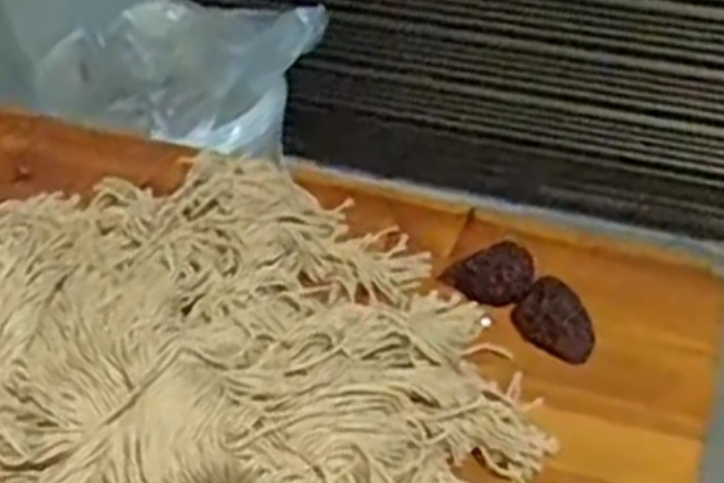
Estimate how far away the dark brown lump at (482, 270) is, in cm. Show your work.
Endpoints: (440, 276), (536, 276)
Real span ≈ 5.0 cm
Span in pixels = 536 - 440 = 96 px
Focal length ≈ 1020 px
Depth = focal length × real span / span in pixels = 1020 × 5.0 / 96 = 53.1 cm
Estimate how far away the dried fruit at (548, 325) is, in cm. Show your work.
Endpoints: (518, 300), (594, 350)
Real span ≈ 4.5 cm
Span in pixels = √((594 - 518)² + (350 - 300)²) = 91 px
Depth = focal length × real span / span in pixels = 1020 × 4.5 / 91 = 50.4 cm
